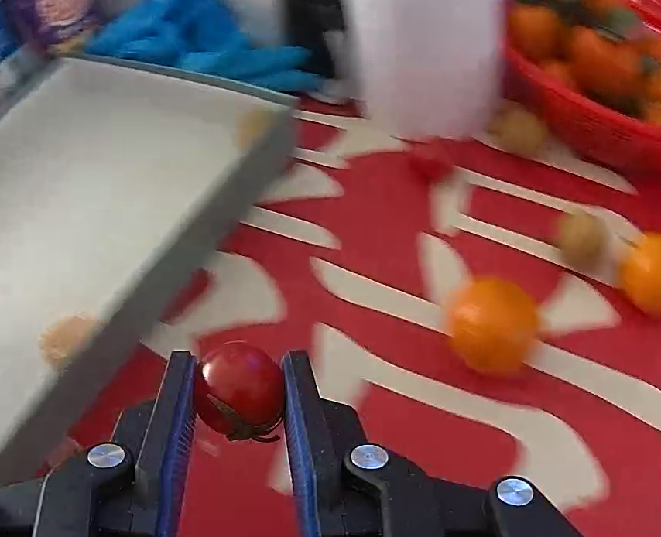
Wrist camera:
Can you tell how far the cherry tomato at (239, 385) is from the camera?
roughly 11 centimetres
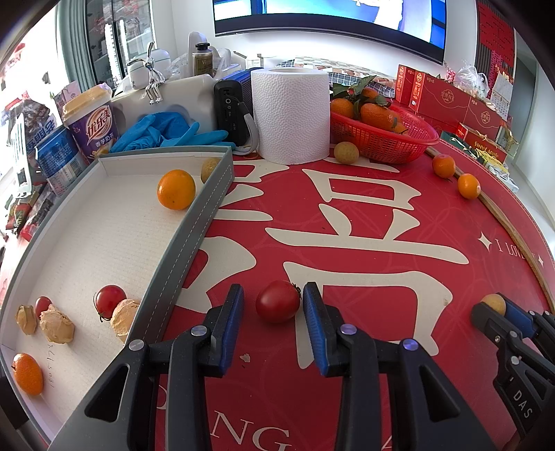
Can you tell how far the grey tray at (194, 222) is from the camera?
roughly 14 centimetres
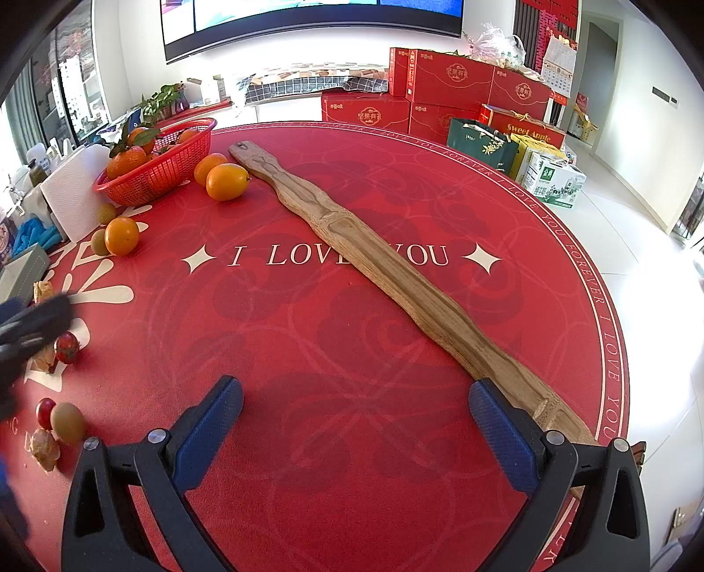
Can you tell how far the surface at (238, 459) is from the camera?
roughly 9 centimetres
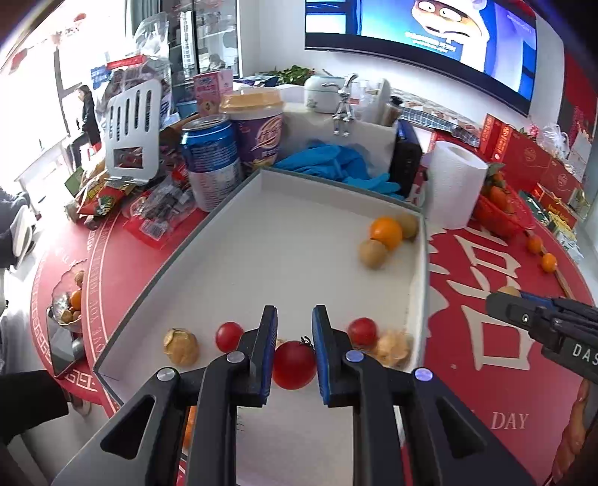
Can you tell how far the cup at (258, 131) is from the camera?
roughly 24 centimetres
